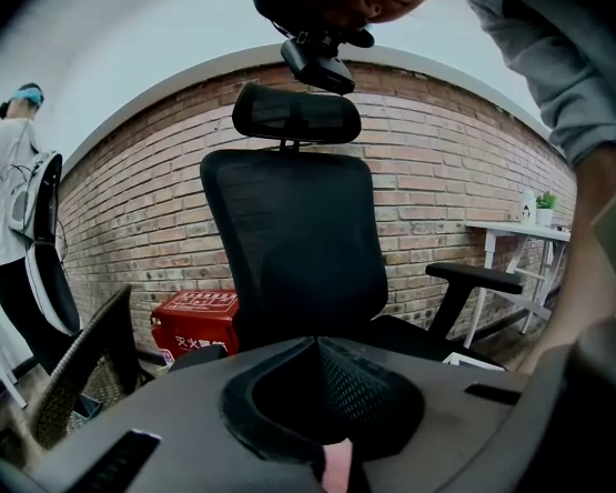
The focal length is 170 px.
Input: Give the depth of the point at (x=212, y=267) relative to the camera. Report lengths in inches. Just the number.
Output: 25.7
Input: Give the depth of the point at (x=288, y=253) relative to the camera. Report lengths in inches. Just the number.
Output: 16.9
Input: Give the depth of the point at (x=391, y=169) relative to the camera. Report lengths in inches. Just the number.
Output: 23.3
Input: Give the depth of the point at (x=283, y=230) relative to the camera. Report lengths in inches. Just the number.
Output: 17.2
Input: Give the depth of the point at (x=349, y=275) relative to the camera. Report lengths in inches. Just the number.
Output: 19.0
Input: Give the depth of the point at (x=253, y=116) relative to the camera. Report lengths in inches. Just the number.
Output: 14.1
